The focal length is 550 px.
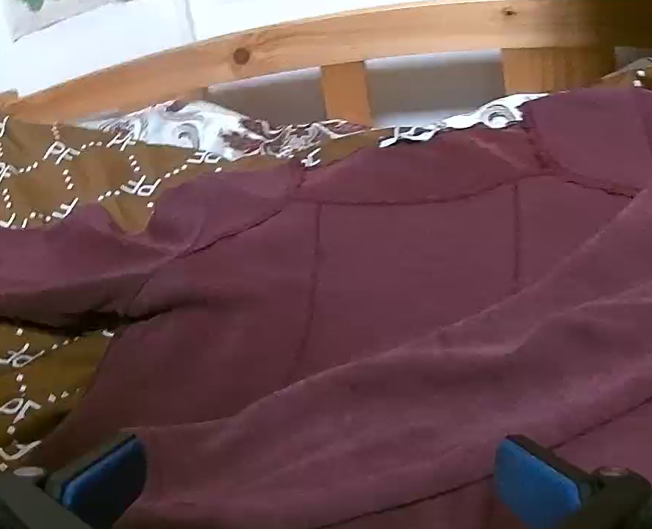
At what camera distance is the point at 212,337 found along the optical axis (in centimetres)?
32.2

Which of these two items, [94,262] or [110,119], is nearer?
[94,262]

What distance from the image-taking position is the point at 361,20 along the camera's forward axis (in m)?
0.529

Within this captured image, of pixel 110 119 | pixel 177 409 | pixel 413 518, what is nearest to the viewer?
pixel 413 518

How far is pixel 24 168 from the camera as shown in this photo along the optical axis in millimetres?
494

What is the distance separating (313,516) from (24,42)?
0.799 meters

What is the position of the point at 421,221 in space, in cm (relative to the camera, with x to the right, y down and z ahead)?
(6.2, -2.8, 35.4)

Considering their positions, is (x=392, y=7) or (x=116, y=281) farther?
(x=392, y=7)

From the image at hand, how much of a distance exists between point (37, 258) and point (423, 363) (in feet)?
1.065

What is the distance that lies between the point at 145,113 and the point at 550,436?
0.550 metres

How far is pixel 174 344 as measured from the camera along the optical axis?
32.5 centimetres

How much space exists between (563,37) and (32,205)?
1.770 ft

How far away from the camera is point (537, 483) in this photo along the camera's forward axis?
0.102 meters

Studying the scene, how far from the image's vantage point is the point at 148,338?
1.105 feet

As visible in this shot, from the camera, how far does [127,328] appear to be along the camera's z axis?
0.362 metres

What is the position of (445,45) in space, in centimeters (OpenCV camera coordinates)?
(12.0, -22.2, 51.7)

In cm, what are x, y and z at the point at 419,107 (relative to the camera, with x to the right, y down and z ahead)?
(9.9, -16.9, 57.0)

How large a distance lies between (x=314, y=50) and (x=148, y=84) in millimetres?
209

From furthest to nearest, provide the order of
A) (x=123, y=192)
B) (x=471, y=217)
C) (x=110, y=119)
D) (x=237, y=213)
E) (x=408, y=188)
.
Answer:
(x=110, y=119), (x=123, y=192), (x=237, y=213), (x=408, y=188), (x=471, y=217)

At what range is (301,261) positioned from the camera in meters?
0.362

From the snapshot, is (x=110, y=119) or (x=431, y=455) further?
(x=110, y=119)

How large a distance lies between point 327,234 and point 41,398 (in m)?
0.221

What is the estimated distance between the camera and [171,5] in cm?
63.2
